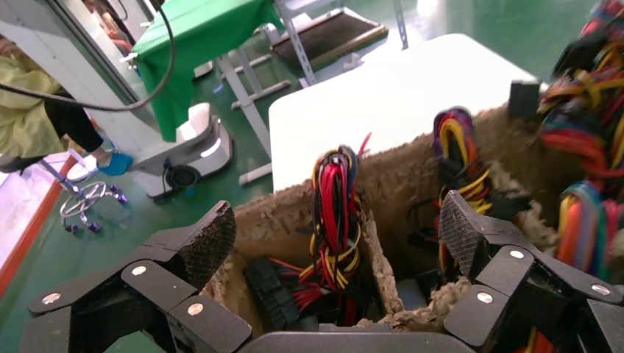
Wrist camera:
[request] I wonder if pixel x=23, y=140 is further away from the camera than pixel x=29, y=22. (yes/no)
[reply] Yes
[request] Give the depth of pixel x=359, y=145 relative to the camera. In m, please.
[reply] ~0.68 m
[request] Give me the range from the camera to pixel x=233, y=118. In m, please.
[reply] ~2.42 m
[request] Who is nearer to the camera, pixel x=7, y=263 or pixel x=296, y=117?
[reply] Pixel x=296, y=117
